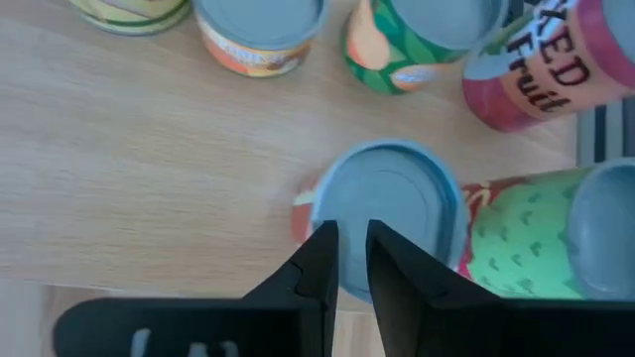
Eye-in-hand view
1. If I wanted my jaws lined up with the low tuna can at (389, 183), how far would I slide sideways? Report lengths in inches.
0.6 inches right
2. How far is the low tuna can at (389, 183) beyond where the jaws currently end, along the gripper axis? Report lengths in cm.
1.8 centimetres
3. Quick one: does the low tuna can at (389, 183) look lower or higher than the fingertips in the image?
higher
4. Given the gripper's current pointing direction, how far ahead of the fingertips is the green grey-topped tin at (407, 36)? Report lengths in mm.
57 millimetres
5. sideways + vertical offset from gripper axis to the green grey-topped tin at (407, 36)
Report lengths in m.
0.027 metres right, 0.066 metres up
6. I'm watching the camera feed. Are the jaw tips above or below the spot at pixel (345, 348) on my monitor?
above
